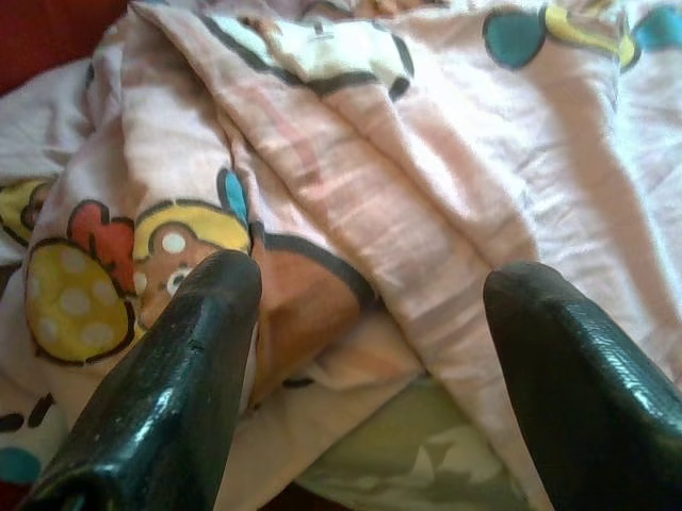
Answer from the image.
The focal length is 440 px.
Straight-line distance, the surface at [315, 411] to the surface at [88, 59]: 13 inches.
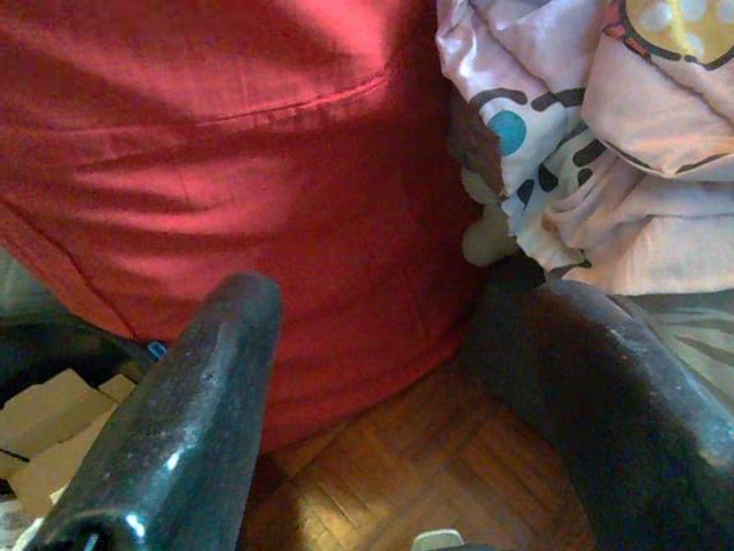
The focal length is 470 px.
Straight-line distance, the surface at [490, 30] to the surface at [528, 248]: 6 inches.
